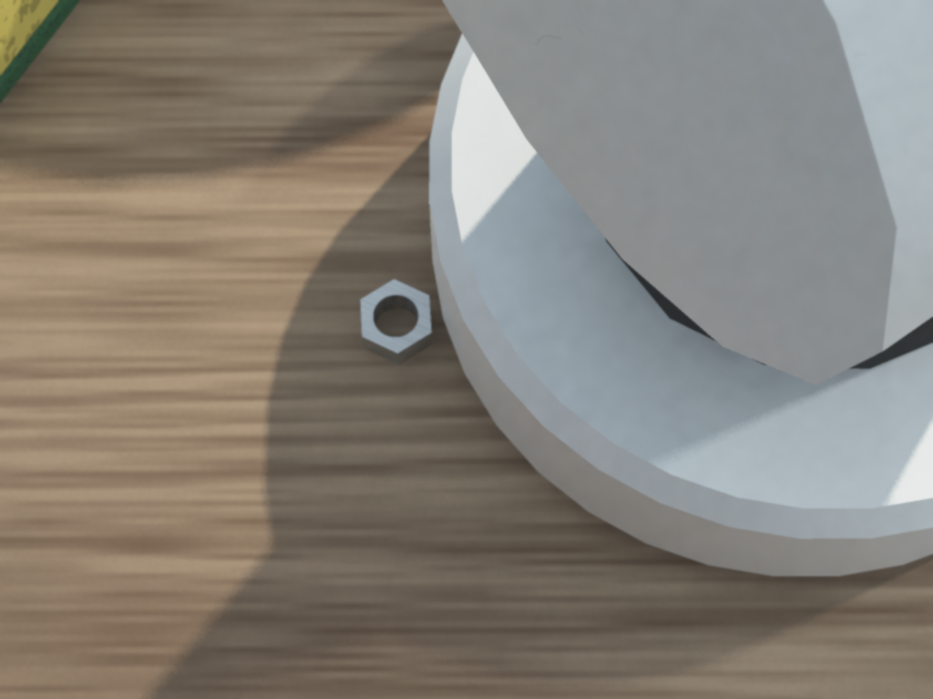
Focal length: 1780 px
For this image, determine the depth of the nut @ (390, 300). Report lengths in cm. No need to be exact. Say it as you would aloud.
Thirty-four centimetres
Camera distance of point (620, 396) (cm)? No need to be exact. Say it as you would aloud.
Thirty centimetres
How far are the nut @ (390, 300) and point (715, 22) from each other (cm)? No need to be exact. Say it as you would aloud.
Sixteen centimetres
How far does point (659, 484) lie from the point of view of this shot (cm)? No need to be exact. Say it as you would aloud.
Twenty-nine centimetres
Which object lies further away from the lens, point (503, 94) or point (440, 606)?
Point (440, 606)
